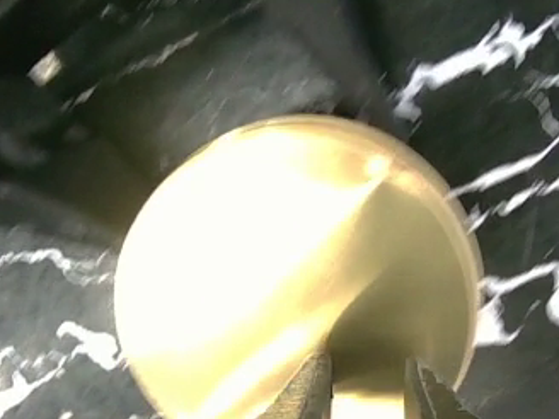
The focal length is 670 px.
Q1. Could you estimate how far the spot at pixel 340,28 is from the camera? (in cm)
A1. Estimated at 16.7 centimetres.

Q2. If I'm looking through this camera, how far away is the spot at pixel 193,322? (in cm)
A2. The spot at pixel 193,322 sits about 15.4 centimetres away.

Q3. For the log: distance between the spot at pixel 420,350 and the spot at pixel 340,28? (in cm)
A3. It comes to 8.0 centimetres.

Q4. Does the spot at pixel 256,193 appear deeper in the image than the spot at pixel 137,200? Answer yes or no.
A4. No

Q5. How far is the spot at pixel 256,309 from where the picture was taken? (in cm)
A5. Around 15.0 centimetres.

